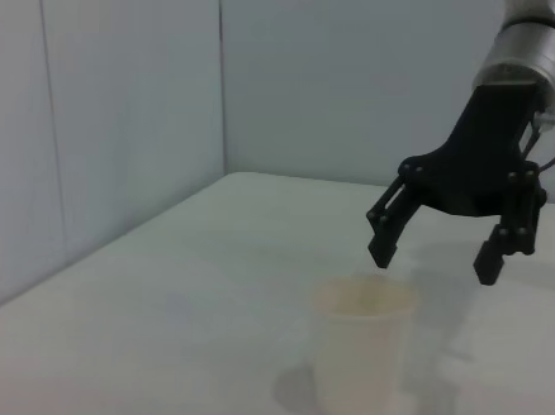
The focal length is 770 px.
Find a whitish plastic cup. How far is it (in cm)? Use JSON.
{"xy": [356, 363], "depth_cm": 47.5}
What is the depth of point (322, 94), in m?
1.008
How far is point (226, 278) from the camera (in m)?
0.727
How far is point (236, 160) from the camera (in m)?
1.089
